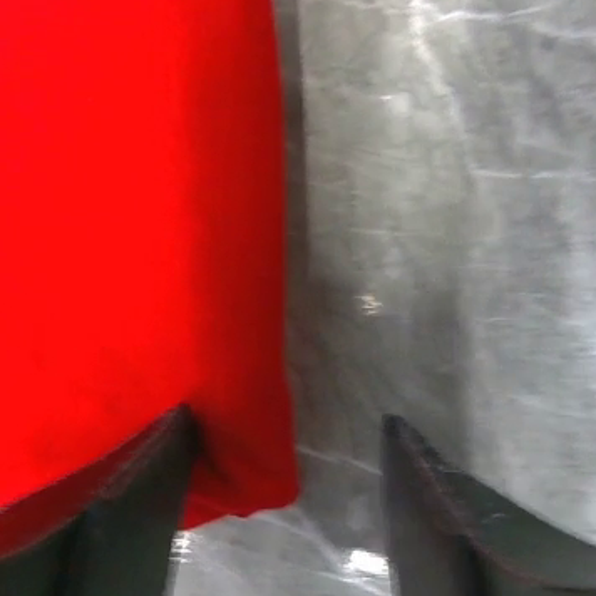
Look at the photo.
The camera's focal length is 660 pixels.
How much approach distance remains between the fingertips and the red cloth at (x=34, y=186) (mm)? The along-axis distance from the fingertips to the red cloth at (x=34, y=186) works out to 46 mm.
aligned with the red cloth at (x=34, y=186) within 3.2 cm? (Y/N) N
